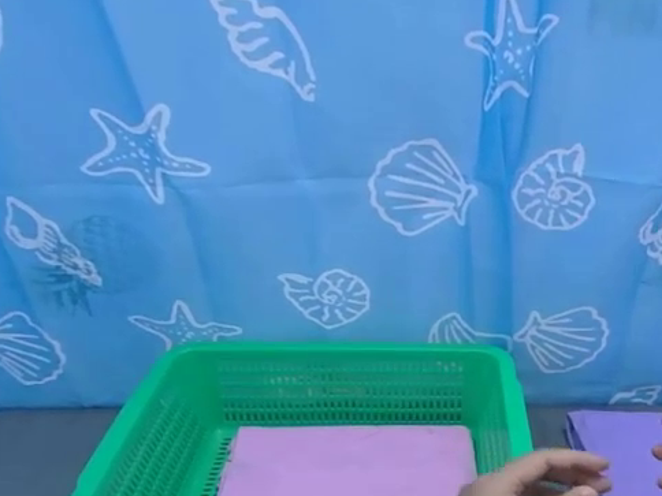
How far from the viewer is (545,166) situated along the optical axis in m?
0.57

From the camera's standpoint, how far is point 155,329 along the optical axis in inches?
27.98

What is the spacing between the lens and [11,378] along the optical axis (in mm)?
784

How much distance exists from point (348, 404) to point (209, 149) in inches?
12.67

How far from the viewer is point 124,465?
0.57 meters

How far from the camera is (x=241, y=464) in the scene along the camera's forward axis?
0.61 meters

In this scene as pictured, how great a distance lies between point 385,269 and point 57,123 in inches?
11.88

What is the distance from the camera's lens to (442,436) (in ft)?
2.07

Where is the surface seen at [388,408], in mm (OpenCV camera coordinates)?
(61, 193, 693)

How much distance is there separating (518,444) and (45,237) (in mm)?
477

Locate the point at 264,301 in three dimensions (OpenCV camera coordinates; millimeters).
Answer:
(-63, 60, 673)

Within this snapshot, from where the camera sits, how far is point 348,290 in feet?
2.15

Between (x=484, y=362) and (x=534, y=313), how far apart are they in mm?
76

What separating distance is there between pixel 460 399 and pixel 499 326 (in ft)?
0.33

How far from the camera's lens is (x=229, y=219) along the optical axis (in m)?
0.63

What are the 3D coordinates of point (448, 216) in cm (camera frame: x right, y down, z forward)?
(10.8, -3.3, 60.0)

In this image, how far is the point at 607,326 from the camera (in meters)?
0.62
